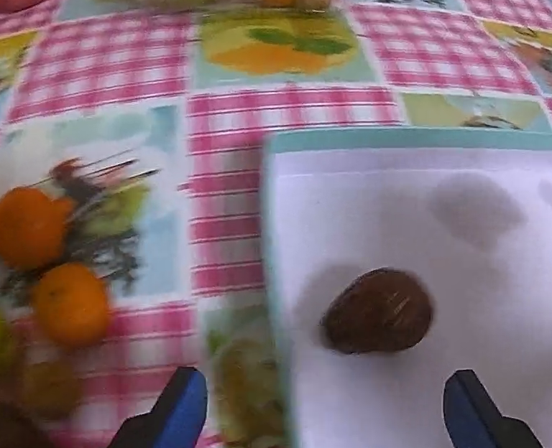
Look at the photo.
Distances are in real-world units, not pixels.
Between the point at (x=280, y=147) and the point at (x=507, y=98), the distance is 17.3 cm.
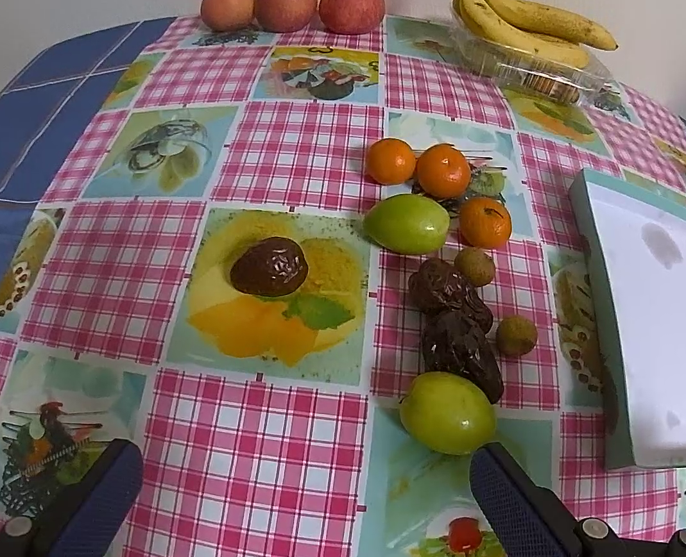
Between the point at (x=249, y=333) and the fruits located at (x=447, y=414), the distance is 11.9 cm.
